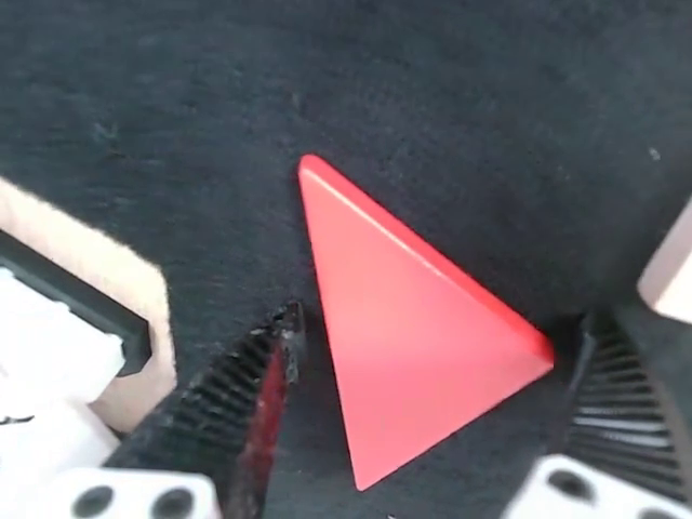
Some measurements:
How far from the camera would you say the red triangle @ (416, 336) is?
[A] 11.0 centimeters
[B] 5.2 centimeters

A

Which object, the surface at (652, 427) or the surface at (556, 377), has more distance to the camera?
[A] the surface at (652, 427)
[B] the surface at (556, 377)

B

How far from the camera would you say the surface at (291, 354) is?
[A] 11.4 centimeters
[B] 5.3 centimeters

A

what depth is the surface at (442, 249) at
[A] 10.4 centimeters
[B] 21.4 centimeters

A

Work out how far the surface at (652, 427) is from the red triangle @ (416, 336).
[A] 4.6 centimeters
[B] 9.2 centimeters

A

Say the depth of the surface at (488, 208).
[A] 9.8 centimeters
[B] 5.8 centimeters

A

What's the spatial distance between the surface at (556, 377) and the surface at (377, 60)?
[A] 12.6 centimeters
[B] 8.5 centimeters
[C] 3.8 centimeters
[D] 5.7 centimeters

B

